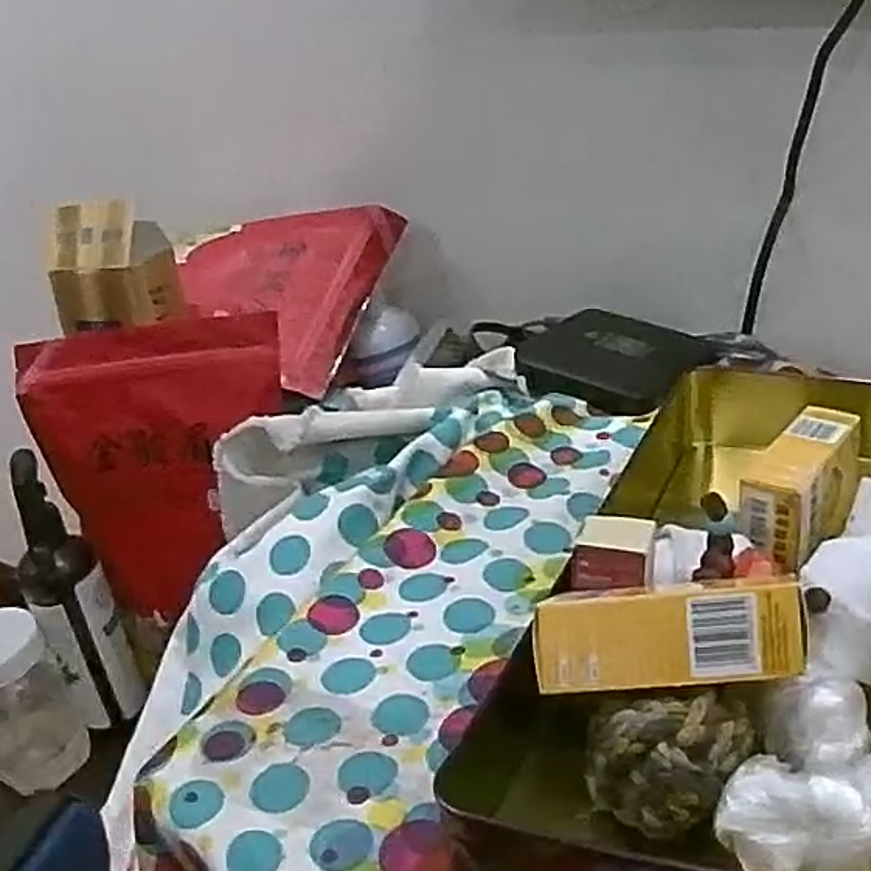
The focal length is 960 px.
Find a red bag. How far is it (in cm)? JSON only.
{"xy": [154, 449], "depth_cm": 54.8}
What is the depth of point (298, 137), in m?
0.753
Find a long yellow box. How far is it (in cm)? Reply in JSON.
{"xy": [665, 637], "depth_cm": 29.4}
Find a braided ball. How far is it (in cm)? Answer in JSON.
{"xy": [660, 750], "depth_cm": 28.6}
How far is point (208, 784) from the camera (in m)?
0.354
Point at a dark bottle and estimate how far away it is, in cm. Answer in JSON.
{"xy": [69, 620], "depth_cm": 55.1}
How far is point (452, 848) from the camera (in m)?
0.273
